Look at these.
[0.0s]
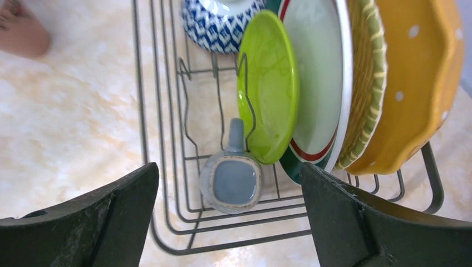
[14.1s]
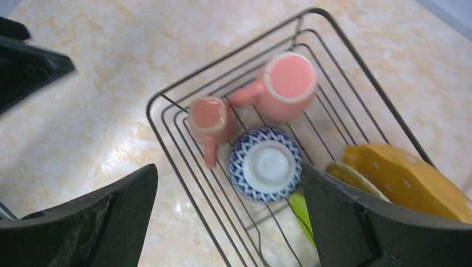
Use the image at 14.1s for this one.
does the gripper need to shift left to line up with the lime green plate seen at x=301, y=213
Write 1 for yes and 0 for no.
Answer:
0
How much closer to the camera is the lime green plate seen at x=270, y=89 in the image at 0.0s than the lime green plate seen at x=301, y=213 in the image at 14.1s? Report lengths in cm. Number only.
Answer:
10
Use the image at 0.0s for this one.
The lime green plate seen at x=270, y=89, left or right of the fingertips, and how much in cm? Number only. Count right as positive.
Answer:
+4
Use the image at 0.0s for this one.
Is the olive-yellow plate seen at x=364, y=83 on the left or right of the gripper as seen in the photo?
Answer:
right
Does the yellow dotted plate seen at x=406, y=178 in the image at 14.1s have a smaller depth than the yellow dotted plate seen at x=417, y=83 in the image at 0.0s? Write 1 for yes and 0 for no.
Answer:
0
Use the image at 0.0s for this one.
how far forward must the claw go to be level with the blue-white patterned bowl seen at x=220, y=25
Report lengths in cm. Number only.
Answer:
19
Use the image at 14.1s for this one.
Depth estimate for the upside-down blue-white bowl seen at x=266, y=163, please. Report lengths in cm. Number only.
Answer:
31
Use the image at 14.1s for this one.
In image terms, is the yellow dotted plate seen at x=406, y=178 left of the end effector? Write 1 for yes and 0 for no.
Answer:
0
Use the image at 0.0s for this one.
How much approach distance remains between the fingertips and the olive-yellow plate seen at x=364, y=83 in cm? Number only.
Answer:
6
